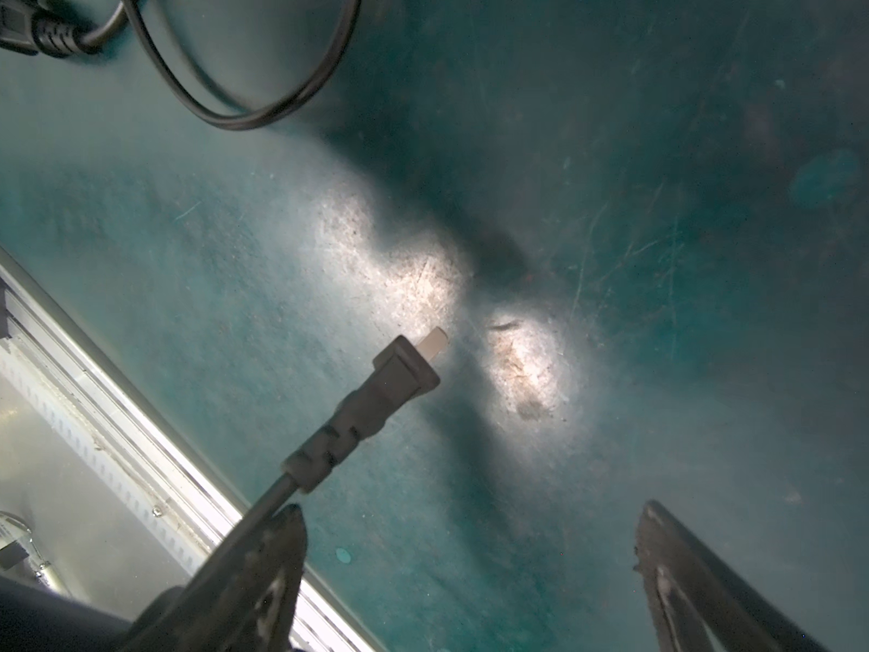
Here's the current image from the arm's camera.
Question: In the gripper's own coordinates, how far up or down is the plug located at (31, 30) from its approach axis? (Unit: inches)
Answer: 4.9 up

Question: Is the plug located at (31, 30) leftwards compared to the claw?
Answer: Yes.

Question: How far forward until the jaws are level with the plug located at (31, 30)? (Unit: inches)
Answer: 6.0

